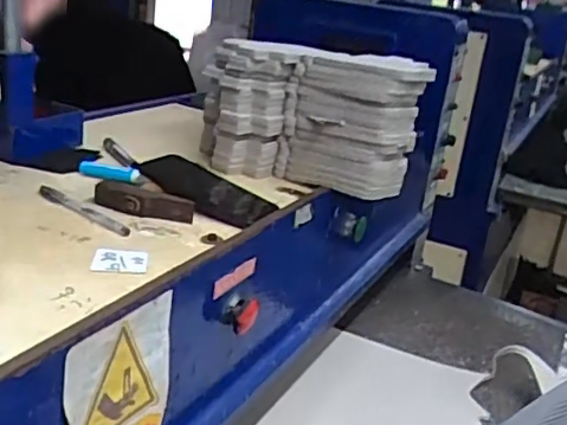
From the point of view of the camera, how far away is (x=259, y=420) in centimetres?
88.7

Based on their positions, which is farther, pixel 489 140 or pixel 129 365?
pixel 489 140

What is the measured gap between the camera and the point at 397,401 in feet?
3.242

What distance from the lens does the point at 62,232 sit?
66.0 cm

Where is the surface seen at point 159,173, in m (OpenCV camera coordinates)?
(-0.152, -0.048, 0.823)

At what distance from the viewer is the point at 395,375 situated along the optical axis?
104.1 cm

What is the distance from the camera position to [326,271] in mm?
982

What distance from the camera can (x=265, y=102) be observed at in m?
0.880

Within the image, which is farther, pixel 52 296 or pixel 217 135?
pixel 217 135

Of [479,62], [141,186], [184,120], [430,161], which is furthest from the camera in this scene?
[479,62]

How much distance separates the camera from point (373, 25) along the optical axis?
1.175 meters

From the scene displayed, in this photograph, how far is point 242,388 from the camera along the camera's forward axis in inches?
30.49

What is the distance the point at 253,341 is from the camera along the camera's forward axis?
83.7cm

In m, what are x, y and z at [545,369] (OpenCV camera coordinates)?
(0.420, 0.253, 1.083)

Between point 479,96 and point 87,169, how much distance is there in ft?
4.693

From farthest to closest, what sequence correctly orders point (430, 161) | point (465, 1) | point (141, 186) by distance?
point (465, 1) → point (430, 161) → point (141, 186)

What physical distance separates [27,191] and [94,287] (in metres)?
0.242

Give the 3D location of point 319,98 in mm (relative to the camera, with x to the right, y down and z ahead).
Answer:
(45, -143, 849)

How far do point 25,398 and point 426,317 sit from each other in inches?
35.34

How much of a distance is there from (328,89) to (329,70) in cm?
2.4

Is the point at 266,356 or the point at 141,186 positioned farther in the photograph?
the point at 266,356

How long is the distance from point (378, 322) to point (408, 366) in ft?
0.419

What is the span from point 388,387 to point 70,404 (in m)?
0.615
